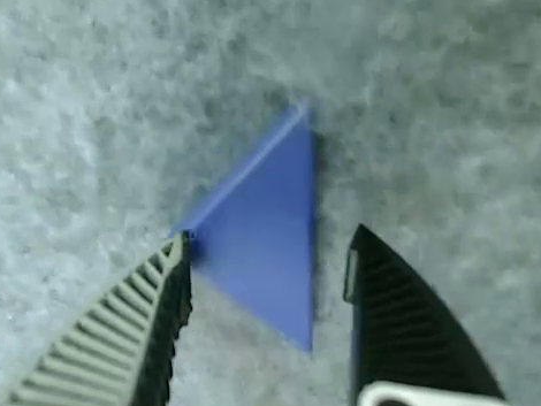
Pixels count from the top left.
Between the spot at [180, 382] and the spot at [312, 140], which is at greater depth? spot at [180, 382]
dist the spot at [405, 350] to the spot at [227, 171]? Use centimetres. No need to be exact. 6
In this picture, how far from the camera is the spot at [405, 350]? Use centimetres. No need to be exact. 9
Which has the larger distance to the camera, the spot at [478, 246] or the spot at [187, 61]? spot at [478, 246]
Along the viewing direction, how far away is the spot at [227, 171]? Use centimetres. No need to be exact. 13
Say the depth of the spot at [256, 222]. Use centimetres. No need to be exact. 12
